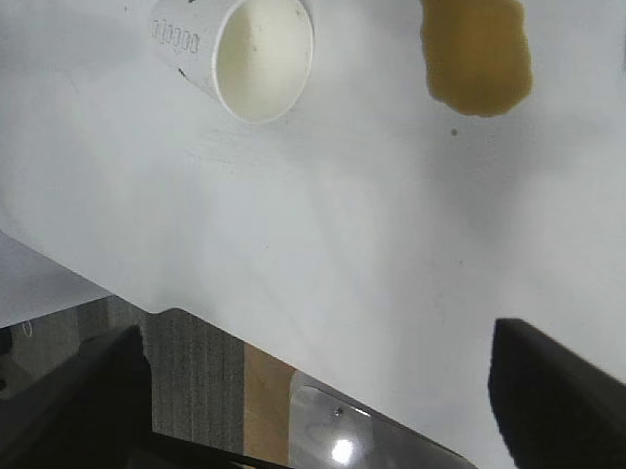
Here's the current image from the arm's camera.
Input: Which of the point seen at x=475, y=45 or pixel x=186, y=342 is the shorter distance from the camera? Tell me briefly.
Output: The point seen at x=475, y=45 is nearer.
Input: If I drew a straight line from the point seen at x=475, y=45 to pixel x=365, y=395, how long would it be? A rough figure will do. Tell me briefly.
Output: My estimate is 24cm.
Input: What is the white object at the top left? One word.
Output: Cup
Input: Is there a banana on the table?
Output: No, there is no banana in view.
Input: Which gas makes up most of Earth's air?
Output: Nitrogen
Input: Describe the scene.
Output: A pale tabletop fills most of the view, with a white cylindrical object and a brownish-orange item near the top. Dark, blurry gripper parts show at the lower left and lower right. Beyond the table's edge, the floor and a shiny, see-through item can be seen below.
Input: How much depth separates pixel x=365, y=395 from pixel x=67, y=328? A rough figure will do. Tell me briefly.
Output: Roughly 196cm.
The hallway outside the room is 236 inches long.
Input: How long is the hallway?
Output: 236 inches
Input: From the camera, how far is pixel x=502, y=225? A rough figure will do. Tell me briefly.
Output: Around 32cm.
